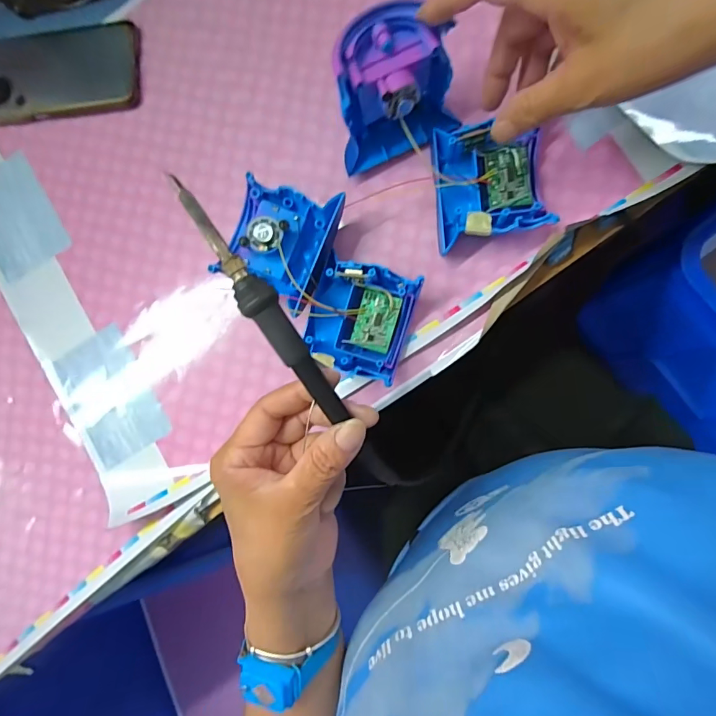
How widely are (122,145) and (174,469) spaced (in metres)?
0.291

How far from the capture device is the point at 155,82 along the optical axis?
0.373 m

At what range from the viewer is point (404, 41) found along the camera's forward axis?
0.913 ft

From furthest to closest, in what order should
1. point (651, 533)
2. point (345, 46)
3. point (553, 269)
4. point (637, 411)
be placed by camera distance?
point (637, 411) > point (553, 269) > point (345, 46) > point (651, 533)

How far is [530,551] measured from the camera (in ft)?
0.829

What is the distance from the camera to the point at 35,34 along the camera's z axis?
41.1 centimetres

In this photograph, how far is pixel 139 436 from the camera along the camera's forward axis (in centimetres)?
35.9

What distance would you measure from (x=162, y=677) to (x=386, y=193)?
36.94 inches

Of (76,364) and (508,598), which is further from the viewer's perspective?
(76,364)

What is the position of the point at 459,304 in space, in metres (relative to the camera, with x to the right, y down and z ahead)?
(0.079, -0.041, 0.331)

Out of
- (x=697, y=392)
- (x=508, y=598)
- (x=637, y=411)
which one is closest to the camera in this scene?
(x=508, y=598)

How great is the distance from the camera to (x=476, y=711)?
199 mm

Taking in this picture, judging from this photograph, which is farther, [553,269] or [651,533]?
[553,269]

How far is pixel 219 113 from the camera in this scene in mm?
366

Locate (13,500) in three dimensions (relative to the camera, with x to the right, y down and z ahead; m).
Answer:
(-0.304, 0.126, 0.374)

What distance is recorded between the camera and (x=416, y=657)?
0.795ft

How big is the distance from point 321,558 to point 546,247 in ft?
0.877

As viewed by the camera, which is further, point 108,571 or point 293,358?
point 108,571

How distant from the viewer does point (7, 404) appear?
0.380 metres

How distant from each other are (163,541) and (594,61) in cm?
44.1

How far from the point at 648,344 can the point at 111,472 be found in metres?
0.634

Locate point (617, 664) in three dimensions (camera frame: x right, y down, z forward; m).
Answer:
(0.106, 0.125, 0.173)

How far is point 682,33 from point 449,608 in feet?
1.040
